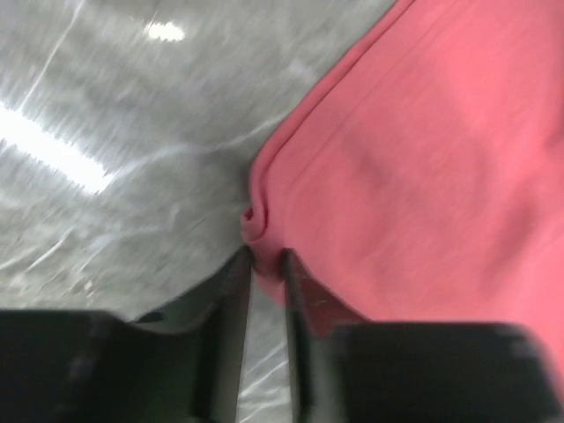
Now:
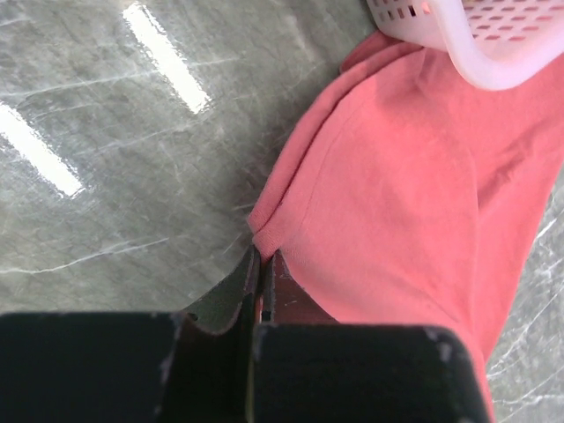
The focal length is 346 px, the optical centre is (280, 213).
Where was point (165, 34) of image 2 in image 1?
out of view
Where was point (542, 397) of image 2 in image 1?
out of view
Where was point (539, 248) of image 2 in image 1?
out of view
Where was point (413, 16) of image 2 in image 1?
out of view
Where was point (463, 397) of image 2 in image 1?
on the gripper
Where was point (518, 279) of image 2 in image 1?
out of view
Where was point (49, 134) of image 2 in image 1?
out of view
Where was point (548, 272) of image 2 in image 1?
out of view
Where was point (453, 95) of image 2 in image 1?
out of view
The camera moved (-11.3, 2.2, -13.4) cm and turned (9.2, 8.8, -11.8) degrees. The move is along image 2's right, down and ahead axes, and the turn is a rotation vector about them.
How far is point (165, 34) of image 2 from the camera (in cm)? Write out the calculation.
In image 1: out of view, so can't triangulate
Depth ≈ 20.5 cm
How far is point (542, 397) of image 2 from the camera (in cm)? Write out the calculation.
In image 1: out of view, so can't triangulate
Depth ≈ 50.1 cm
